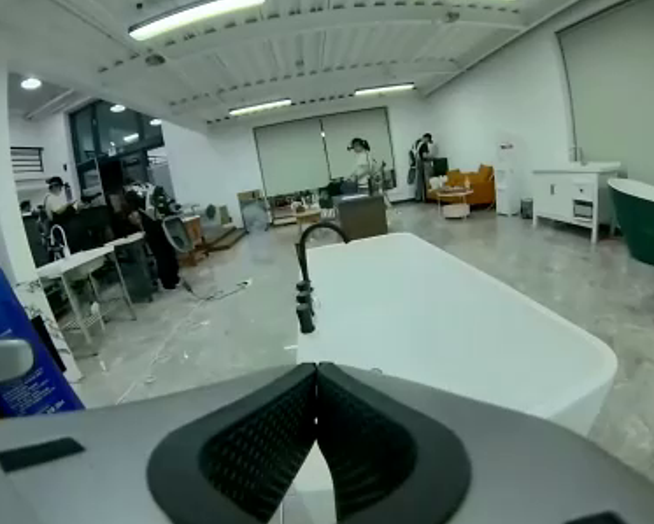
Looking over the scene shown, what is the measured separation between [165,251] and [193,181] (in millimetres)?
2854

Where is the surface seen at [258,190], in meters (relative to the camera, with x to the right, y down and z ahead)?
(-1.410, -1.472, 5.219)

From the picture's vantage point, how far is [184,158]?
4994mm

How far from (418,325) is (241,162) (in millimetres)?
5284

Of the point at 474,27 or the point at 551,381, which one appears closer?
the point at 551,381

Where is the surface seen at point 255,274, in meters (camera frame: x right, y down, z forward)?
(-0.873, 0.155, 3.161)

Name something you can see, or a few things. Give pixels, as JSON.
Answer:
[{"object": "bottle", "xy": [39, 388]}]

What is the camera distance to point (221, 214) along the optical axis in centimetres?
532.1

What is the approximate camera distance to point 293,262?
11.222 feet

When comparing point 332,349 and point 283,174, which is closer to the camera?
point 332,349

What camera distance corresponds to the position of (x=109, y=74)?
2.202 meters

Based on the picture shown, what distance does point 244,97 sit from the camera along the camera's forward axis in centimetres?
418.6

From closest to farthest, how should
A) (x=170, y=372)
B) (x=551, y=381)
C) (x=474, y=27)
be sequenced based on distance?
1. (x=551, y=381)
2. (x=170, y=372)
3. (x=474, y=27)

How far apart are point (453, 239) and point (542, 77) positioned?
2.646 m

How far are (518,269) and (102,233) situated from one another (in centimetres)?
492.5

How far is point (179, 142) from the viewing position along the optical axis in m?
4.896

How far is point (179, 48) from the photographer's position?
2.195 metres

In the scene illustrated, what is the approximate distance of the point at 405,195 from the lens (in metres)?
5.329
